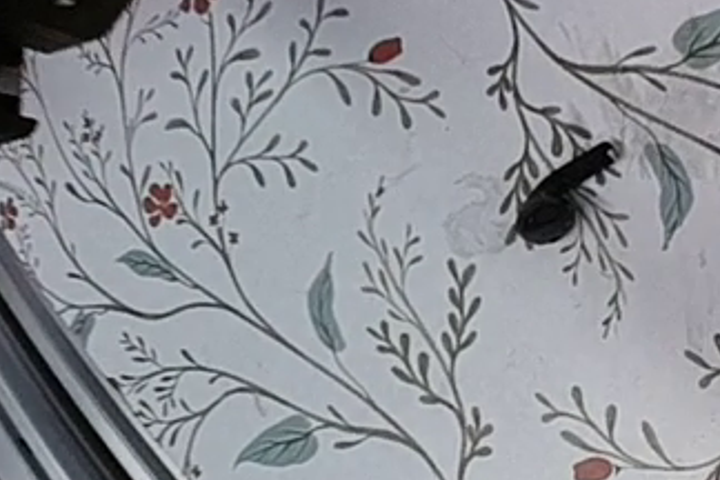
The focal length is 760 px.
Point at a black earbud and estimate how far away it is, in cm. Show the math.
Position in the image: (547, 216)
Edge pixels: (527, 240), (605, 143)
Size in pixels = √((605 - 527)² + (240 - 143)²) = 124 px
Real size ≈ 3.2 cm
Distance = focal length × real size / size in pixels = 760 × 3.2 / 124 = 19.6 cm
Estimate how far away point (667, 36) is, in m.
0.185
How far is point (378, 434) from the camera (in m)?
0.217
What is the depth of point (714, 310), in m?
0.181
